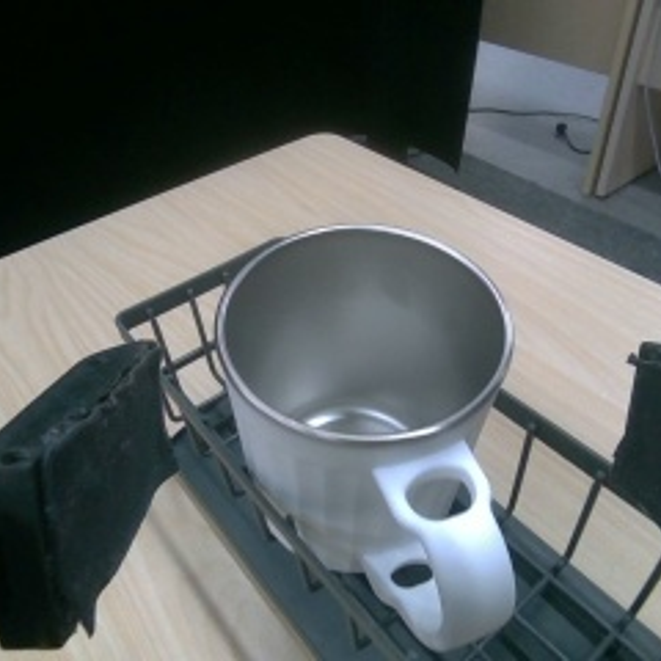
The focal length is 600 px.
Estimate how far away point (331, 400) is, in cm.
25.4
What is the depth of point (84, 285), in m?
0.453
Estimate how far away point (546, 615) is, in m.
0.220
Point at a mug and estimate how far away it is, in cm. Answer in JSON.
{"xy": [362, 400], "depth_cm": 25.5}
